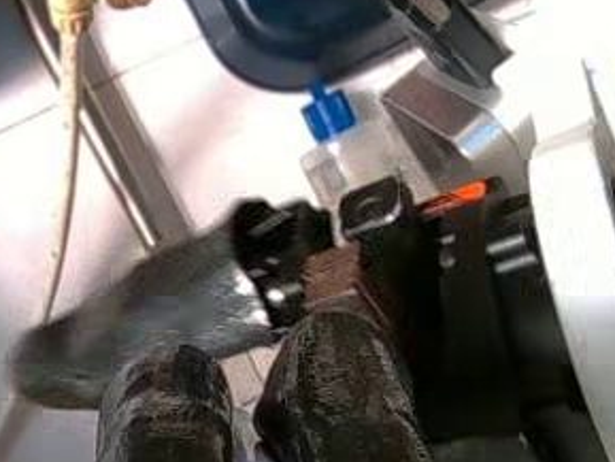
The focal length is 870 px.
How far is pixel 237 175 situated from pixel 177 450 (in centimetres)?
54.5

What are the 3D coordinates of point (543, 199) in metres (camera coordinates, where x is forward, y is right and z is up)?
(0.126, 0.032, 0.004)

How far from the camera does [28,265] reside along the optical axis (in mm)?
554

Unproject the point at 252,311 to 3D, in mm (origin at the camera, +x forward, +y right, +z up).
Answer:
(143, -10, -14)

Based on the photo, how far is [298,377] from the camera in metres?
0.08

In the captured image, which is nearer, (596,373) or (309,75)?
(596,373)

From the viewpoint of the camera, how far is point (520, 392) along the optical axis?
0.13m

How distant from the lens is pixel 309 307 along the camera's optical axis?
0.12m

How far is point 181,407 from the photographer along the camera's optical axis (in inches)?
2.91

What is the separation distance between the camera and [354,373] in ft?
0.27

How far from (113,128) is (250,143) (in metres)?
0.10

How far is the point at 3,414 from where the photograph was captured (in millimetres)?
529

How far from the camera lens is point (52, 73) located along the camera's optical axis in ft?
1.82

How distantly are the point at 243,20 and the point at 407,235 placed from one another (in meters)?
0.46

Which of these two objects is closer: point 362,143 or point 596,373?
point 596,373

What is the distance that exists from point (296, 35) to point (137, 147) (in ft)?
0.42

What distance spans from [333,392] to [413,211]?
0.06m

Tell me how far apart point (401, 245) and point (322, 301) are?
0.02m

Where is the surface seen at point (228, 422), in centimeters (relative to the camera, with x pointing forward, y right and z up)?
(7.7, -0.7, -1.8)

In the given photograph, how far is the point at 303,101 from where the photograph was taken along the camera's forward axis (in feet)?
2.07
